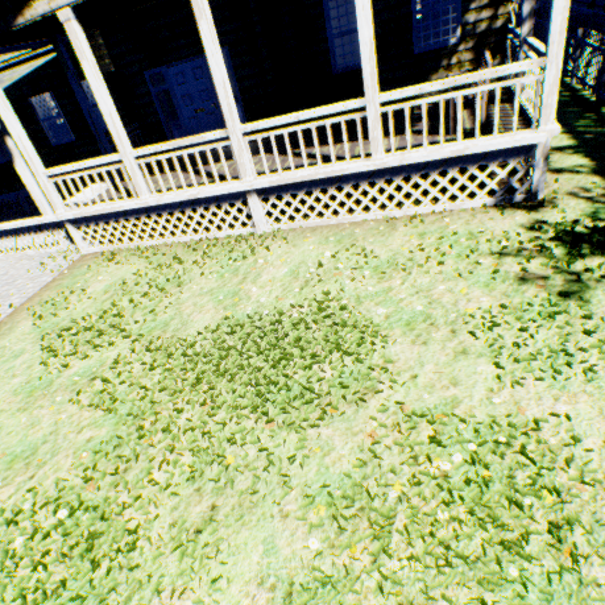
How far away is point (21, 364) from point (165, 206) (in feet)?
14.6

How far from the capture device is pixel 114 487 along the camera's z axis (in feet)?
13.7

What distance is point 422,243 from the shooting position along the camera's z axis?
7.22 metres

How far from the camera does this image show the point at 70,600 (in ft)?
10.6

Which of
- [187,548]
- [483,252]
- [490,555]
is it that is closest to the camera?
[490,555]

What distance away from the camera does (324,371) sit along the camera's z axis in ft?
16.5

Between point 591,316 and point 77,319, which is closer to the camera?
point 591,316

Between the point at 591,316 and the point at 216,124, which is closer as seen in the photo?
the point at 591,316

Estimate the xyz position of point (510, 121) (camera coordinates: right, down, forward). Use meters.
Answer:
(3.65, -3.16, 8.14)

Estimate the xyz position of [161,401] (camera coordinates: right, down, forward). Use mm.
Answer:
(-1806, 1269, 5156)

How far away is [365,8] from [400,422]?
594cm

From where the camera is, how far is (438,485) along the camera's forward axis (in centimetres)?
356

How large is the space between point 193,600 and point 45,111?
25.0 m

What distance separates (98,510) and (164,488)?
28.7 inches

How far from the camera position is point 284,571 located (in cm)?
319

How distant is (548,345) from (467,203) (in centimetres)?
389

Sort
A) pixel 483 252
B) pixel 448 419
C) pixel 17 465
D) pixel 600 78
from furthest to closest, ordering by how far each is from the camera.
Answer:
pixel 600 78 > pixel 483 252 > pixel 17 465 > pixel 448 419

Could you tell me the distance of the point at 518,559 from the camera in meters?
3.01

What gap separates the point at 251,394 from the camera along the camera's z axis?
4.92m

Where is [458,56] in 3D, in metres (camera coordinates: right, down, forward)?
(3.66, -5.83, 10.97)

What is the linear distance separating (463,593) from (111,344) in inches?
226

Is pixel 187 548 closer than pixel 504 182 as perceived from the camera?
Yes

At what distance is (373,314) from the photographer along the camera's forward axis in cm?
584
